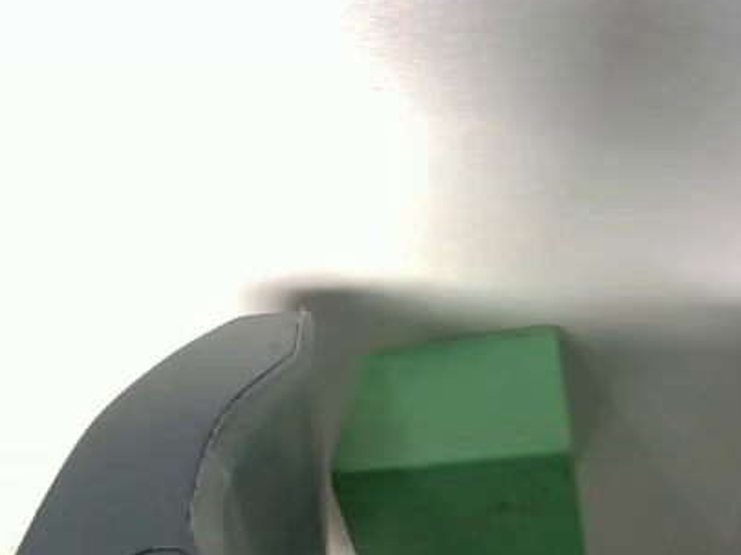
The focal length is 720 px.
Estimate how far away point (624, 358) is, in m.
0.142
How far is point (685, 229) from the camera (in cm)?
12.5
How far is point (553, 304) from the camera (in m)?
0.139
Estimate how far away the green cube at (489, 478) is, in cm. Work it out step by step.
Physical size ≈ 3.9 cm
Endpoints: (336, 495), (575, 470)
Size in pixels = √((575 − 336)² + (495 − 470)²) = 240 px
Depth = focal length × physical size ÷ size in pixels = 720 × 3.9 ÷ 240 = 11.7 cm
